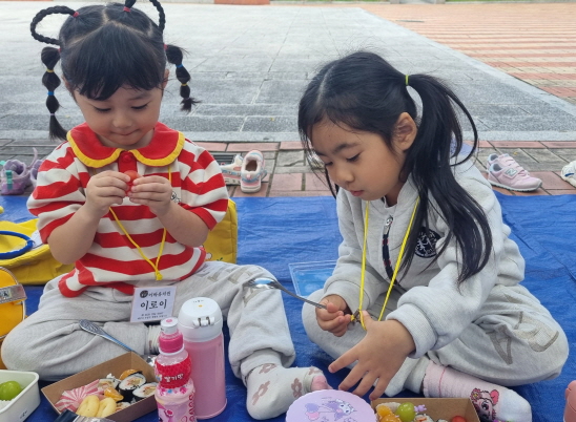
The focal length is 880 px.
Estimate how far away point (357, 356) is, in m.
1.24
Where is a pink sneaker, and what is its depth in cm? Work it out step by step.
Position in the image: (512, 177)
Edge pixels: (488, 171), (541, 185)
Apparent span = sqrt((541 - 488)**2 + (185 - 171)**2) = 55 px
True span ~ 14.0 cm
Depth = focal length * true span / apparent span = 880 * 14.0 / 55 = 224.0 cm
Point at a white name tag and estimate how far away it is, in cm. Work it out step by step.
Position in the image: (152, 303)
Edge pixels: (130, 315), (175, 294)
Apparent span = sqrt((175 - 130)**2 + (315 - 294)**2) = 50 px
True span ~ 8.5 cm
Depth = focal length * true span / apparent span = 880 * 8.5 / 50 = 149.6 cm
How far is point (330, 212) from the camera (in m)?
2.12
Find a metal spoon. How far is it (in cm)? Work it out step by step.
Position in the image: (279, 287)
Edge pixels: (248, 280), (325, 307)
Apparent span = sqrt((325 - 248)**2 + (307 - 280)**2) = 82 px
True span ~ 13.1 cm
Depth = focal length * true span / apparent span = 880 * 13.1 / 82 = 140.6 cm
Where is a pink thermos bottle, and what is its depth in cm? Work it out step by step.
Position in the image: (205, 354)
Edge pixels: (198, 297), (212, 416)
Apparent span = sqrt((212 - 198)**2 + (416 - 297)**2) = 120 px
True span ~ 17.6 cm
Depth = focal length * true span / apparent span = 880 * 17.6 / 120 = 129.1 cm
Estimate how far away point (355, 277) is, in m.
1.52
